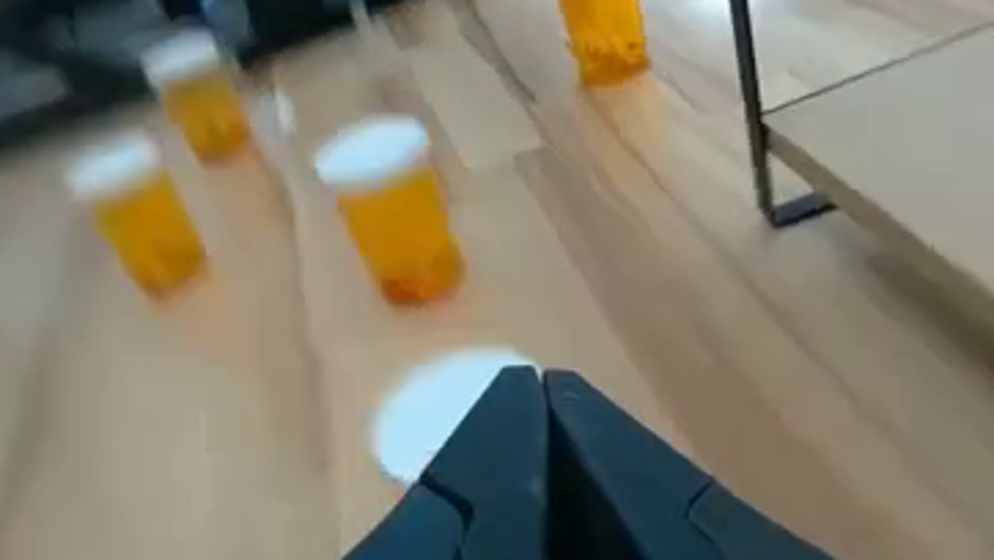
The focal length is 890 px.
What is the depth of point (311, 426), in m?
0.326
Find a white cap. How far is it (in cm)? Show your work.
Pixel: (374, 149)
Opposite edges: (323, 177), (423, 127)
Apparent span = sqrt((423 - 323)^2 + (177 - 127)^2) = 112 px
True span: about 4.5 cm
Distance from the camera = focal length * true span / apparent span = 890 * 4.5 / 112 = 35.8 cm
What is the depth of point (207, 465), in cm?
32.7
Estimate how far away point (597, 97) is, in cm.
47.1
